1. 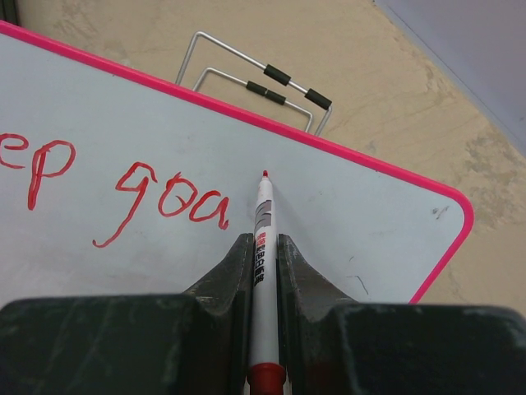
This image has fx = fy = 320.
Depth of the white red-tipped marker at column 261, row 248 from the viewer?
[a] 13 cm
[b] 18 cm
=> [a]
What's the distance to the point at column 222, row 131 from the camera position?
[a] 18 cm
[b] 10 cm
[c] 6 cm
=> [a]
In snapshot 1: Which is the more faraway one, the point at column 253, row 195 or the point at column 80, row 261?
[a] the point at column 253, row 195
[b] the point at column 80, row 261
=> [b]
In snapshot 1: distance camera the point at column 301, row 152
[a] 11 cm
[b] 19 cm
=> [b]
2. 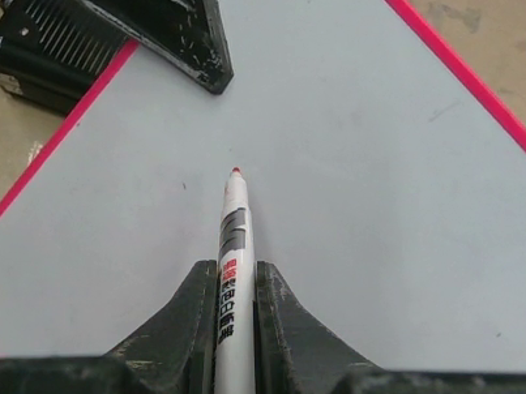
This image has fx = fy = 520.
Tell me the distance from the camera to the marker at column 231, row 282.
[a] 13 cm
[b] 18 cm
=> [a]
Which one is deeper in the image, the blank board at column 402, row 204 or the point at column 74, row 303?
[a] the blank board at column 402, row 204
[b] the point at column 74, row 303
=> [b]
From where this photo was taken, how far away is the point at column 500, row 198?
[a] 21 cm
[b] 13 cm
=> [a]
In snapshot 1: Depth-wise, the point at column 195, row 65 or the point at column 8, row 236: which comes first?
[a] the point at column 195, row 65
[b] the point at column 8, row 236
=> [b]
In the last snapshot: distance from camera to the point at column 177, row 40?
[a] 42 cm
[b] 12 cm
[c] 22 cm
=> [c]
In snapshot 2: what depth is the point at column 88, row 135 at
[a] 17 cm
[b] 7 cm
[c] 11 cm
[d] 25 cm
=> [d]
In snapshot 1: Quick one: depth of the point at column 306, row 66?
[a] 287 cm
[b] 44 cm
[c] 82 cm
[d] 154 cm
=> [b]
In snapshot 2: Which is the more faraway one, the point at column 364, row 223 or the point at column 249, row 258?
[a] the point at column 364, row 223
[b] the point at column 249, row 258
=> [a]
